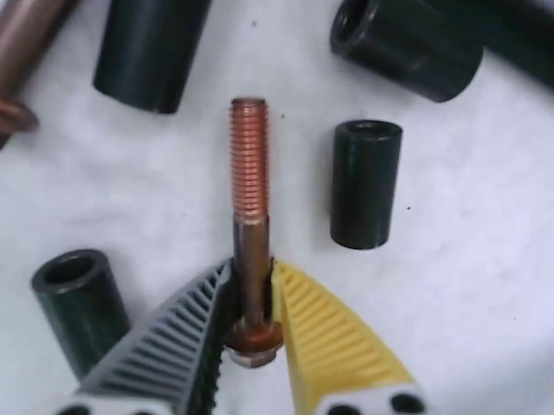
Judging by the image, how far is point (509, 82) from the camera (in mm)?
130

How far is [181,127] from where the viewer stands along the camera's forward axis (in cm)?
11.1

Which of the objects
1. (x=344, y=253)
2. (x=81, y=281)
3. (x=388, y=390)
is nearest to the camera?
(x=388, y=390)

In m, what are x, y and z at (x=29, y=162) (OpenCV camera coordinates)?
(-0.065, -0.012, 0.105)

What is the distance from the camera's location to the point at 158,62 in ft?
0.278

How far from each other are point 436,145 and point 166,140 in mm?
87

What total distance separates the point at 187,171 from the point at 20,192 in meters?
0.044

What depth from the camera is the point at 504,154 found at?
142 mm

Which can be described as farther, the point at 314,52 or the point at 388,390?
the point at 314,52

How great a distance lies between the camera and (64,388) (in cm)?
13.9

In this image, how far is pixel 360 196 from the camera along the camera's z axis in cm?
11.5

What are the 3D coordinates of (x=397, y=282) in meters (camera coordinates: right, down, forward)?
(0.047, 0.030, 0.156)

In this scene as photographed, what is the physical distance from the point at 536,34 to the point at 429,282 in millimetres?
93

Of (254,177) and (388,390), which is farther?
(254,177)

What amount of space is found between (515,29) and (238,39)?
0.260ft

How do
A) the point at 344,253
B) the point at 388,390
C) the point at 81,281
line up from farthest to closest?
the point at 344,253
the point at 81,281
the point at 388,390

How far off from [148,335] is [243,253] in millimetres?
33

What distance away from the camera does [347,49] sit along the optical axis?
95mm

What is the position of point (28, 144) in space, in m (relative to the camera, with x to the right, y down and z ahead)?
(-0.064, -0.016, 0.103)

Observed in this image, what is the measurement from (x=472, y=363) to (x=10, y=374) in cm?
19.2

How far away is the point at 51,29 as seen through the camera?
88 millimetres

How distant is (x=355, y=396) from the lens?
0.256 feet

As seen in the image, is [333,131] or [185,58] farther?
[333,131]
